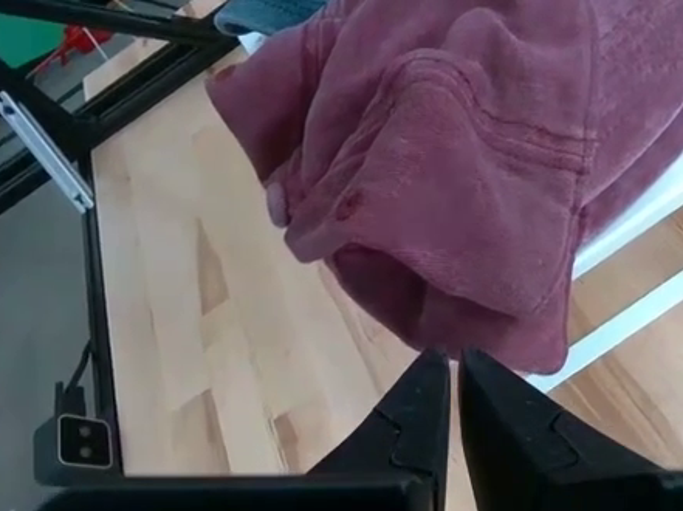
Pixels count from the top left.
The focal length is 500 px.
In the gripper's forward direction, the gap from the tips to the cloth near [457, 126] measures 0.036 metres.
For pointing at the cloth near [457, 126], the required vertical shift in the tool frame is up.
